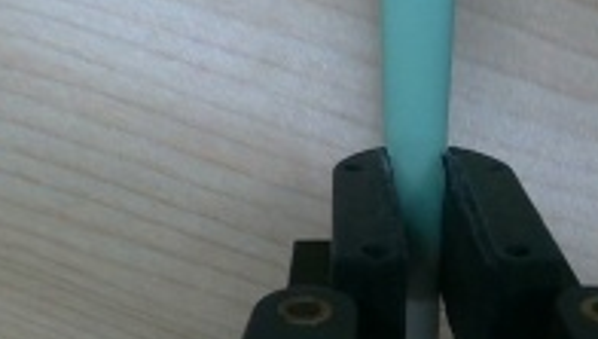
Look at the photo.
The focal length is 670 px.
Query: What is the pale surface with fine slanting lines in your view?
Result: A wood-grain surface
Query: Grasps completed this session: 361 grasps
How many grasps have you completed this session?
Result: 361 grasps
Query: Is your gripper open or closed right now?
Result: Closed on an object
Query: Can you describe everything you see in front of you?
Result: My black gripper jaws are closed around a long, slim teal object that runs up out of the top of the view. Behind it is a pale wood-grain surface with nothing else on it. Brass-coloured rings are visible on the dark gripper parts near the bottom.
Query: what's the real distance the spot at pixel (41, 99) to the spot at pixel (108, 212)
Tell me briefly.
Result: roughly 0.03 m
